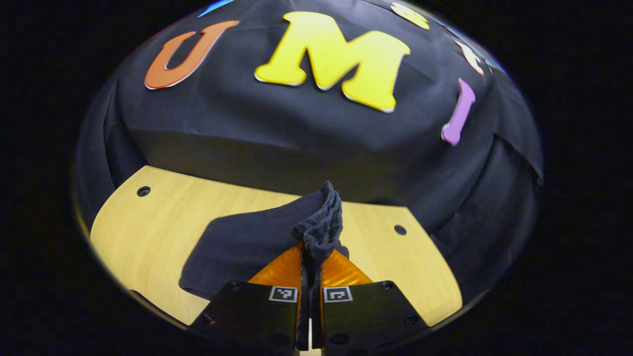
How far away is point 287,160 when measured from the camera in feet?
1.304

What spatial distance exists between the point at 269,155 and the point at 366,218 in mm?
371

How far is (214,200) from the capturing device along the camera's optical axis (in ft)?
1.251

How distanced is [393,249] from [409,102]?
48.2 centimetres

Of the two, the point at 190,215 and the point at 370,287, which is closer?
the point at 370,287

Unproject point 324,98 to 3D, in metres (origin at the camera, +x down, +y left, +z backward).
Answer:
(-0.217, -0.022, -0.317)

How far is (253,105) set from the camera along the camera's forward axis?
0.297 meters

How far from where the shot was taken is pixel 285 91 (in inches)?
11.50

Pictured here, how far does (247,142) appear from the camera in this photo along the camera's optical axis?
1.136 ft

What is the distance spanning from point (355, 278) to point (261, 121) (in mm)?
364

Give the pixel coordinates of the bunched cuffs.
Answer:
[321, 225]

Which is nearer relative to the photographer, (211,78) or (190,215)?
(211,78)

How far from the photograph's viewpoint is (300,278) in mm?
83

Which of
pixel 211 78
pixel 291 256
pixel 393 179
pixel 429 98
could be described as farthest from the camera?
pixel 393 179

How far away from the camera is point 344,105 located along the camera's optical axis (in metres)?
0.331

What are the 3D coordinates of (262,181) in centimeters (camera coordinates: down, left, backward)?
(0.1, 14.8, -42.5)

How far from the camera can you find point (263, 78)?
260 millimetres

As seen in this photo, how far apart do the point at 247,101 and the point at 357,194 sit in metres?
0.436
